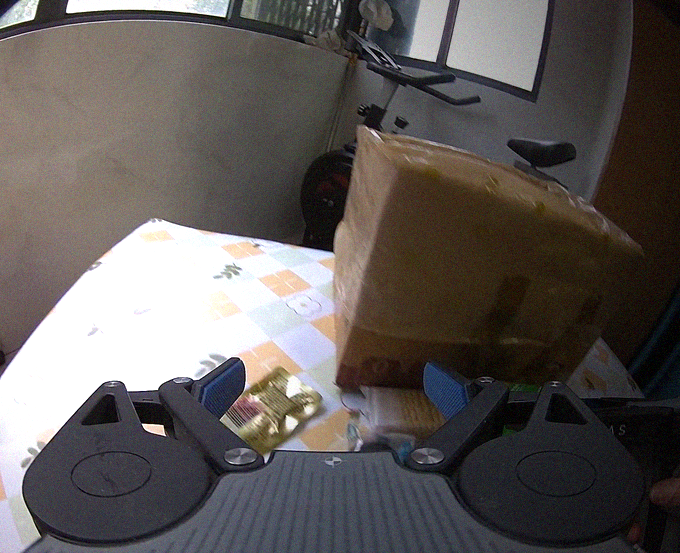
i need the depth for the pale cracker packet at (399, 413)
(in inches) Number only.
10.0
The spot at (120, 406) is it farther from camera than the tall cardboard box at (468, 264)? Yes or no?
no
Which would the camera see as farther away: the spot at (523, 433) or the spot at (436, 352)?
spot at (436, 352)
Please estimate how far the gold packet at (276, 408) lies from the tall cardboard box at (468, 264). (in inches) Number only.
7.5
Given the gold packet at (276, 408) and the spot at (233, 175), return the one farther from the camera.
spot at (233, 175)
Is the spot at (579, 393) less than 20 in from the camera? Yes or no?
yes
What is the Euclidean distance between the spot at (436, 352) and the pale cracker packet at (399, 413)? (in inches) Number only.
2.4
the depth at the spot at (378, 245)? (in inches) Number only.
8.1
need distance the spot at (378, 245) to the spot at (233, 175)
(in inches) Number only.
44.8
